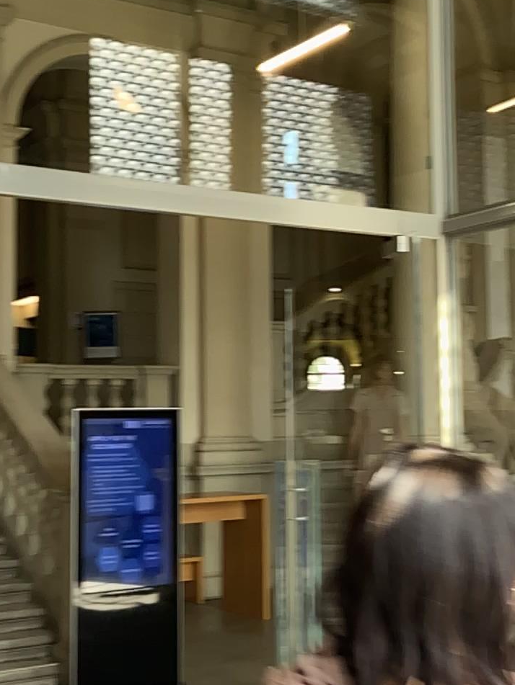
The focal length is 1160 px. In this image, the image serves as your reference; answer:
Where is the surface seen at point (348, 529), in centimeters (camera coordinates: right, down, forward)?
(11, 22, 136)

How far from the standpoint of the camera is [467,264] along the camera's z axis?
3.74 metres

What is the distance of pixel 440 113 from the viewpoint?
12.4 ft

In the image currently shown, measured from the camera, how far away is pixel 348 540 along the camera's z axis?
1358 millimetres

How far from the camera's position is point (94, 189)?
10.3 feet

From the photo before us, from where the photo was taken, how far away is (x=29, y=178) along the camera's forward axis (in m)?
3.09

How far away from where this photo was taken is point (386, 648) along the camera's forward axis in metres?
1.30

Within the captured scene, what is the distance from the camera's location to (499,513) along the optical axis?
1.31 m

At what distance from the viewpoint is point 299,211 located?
360cm

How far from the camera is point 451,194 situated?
3751 millimetres
